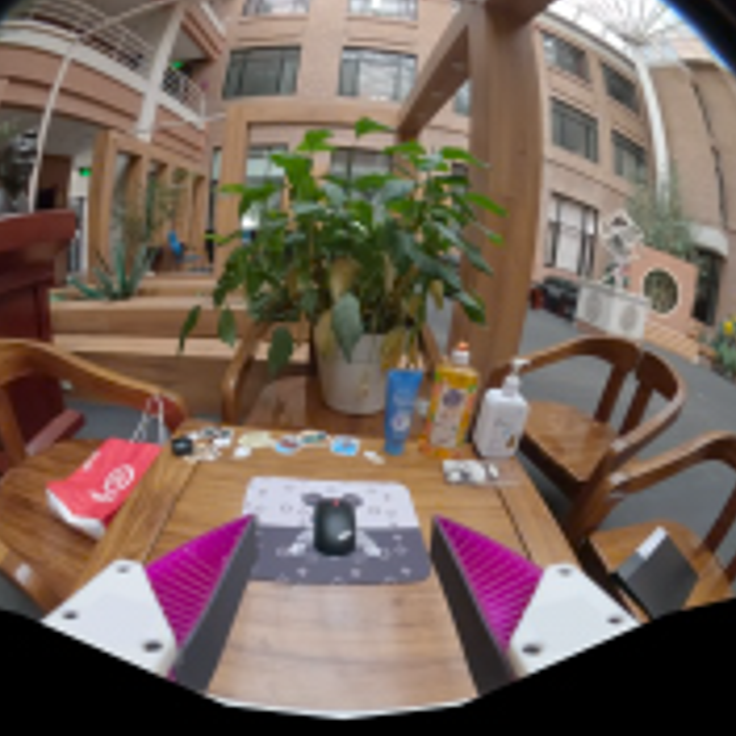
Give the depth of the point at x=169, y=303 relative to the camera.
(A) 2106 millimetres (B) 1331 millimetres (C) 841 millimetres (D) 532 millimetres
A
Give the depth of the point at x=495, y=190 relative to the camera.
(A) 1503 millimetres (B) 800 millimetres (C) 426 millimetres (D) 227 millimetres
A
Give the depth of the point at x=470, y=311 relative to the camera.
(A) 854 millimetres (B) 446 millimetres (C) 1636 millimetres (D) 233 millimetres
A
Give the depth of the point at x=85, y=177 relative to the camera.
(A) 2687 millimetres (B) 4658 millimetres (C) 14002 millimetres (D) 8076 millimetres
B
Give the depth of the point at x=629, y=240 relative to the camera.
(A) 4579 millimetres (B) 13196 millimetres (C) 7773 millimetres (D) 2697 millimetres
A
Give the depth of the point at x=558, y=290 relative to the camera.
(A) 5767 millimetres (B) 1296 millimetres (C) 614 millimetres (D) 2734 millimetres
A
